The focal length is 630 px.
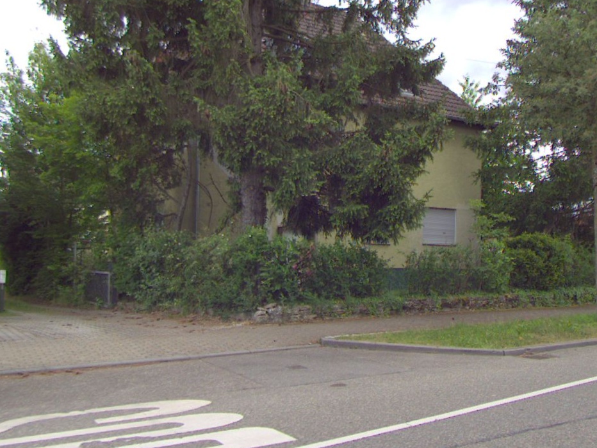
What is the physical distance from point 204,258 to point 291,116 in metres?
3.91

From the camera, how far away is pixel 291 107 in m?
12.0

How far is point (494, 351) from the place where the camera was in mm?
9569

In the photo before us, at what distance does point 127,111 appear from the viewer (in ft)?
43.6

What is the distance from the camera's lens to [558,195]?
2079 cm

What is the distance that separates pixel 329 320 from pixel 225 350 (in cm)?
294

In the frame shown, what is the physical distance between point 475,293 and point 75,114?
11.4 metres

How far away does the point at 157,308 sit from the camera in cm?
1503

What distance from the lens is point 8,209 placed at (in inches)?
982

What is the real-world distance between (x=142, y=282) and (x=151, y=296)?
0.44 metres

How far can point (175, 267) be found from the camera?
15.0m

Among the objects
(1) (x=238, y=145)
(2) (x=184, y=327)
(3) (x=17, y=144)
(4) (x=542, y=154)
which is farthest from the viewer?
(3) (x=17, y=144)

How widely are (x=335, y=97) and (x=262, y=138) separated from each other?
2.42 m

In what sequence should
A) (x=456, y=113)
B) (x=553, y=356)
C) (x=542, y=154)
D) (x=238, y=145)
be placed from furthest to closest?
(x=456, y=113), (x=542, y=154), (x=238, y=145), (x=553, y=356)

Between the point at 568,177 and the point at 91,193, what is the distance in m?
15.2

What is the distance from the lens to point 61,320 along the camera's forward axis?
12870mm

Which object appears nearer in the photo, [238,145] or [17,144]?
[238,145]

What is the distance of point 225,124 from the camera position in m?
12.4

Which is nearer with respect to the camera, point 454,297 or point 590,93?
point 590,93

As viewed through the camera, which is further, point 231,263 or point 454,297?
point 454,297

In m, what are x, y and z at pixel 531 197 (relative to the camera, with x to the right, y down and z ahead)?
(7.54, -0.84, 20.44)

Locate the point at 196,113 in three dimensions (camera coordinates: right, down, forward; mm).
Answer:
(-2257, -2322, 13927)

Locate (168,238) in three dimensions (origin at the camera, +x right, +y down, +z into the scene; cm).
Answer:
(-310, 33, 1503)
